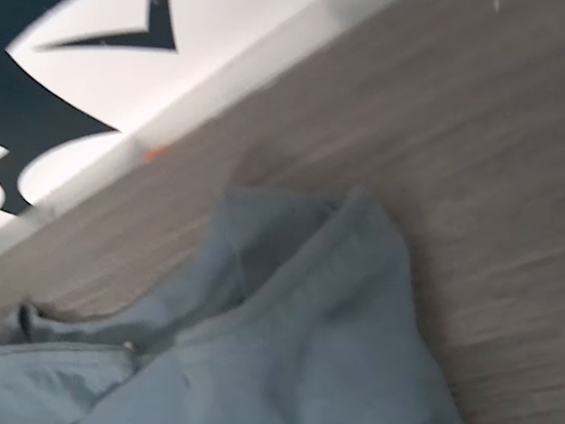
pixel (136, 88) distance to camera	25.4 centimetres
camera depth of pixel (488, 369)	16.6 centimetres
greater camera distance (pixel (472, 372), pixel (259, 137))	pixel (259, 137)
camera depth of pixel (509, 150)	17.9 centimetres
